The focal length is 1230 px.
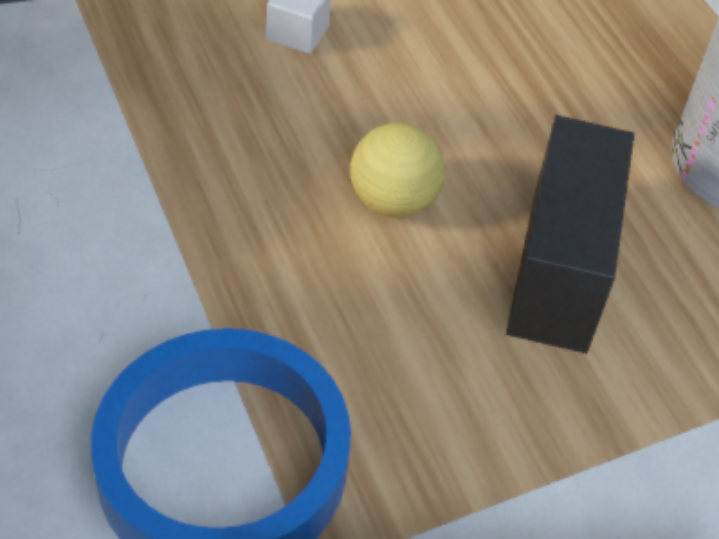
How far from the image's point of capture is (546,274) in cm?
49.2

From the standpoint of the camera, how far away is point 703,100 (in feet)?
1.817

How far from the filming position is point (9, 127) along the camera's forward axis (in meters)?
0.585

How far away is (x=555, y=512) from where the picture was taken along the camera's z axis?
0.479 metres

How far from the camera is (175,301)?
1.737ft

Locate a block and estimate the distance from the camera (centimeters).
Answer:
(572, 235), 49.5 centimeters

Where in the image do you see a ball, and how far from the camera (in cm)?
(397, 170), 53.4 cm

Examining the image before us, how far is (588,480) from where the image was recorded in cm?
48.8
